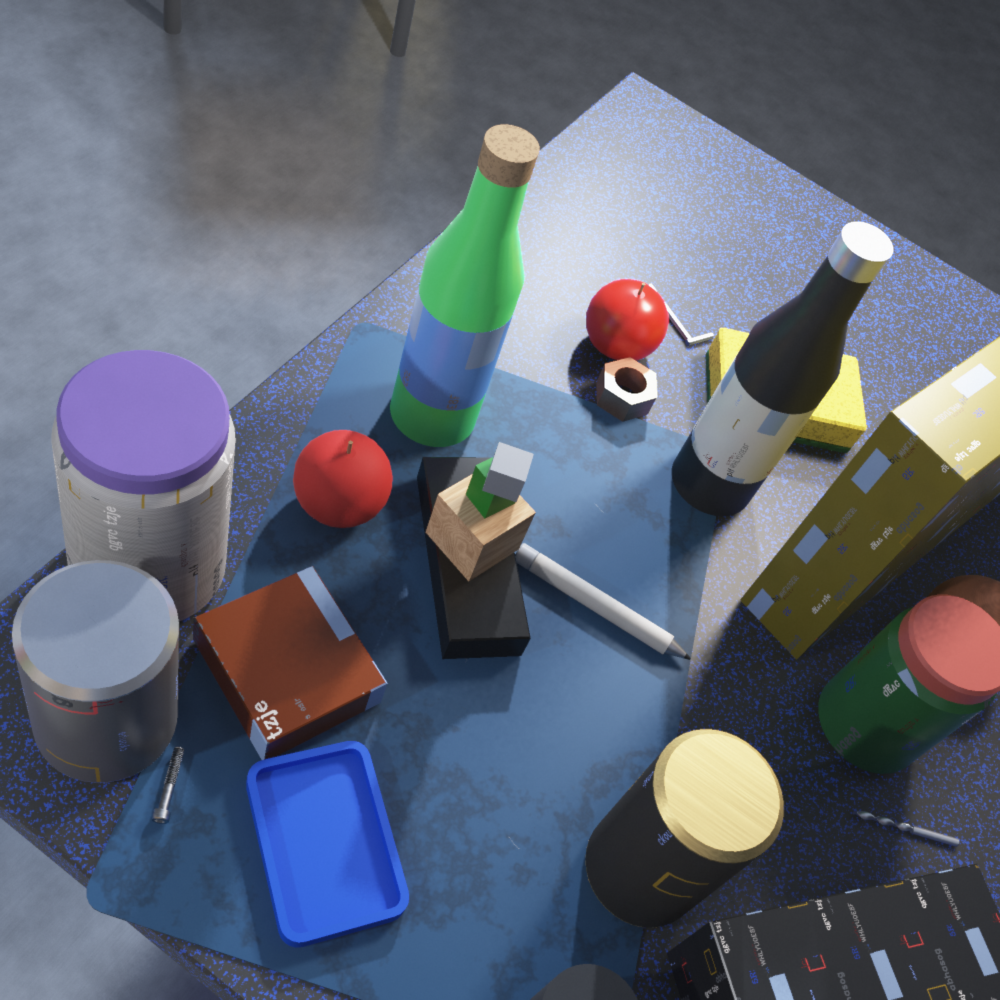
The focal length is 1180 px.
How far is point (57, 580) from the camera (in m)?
0.556
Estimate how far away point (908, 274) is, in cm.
101.5
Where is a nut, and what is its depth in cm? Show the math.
Pixel: (630, 379)
Opposite edges: (600, 374), (652, 405)
Span in the image = √((652 - 600)² + (405 - 374)²) = 61 px
Actual span ≈ 4.3 cm
Distance from the camera = focal length × actual span / span in the image = 1180 × 4.3 / 61 = 83.2 cm
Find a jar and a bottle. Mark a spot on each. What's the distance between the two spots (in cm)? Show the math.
Jar: pixel (913, 684), depth ≈ 65.3 cm
Bottle: pixel (777, 379), depth ≈ 70.2 cm
Offset in the image plane ≈ 18.5 cm
Depth offset = 70.2 - 65.3 = 4.9 cm
Total distance = √(offset in the image plane² + depth offset²) = √(18.5² + 4.9²) = 19.1 cm
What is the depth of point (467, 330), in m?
0.698
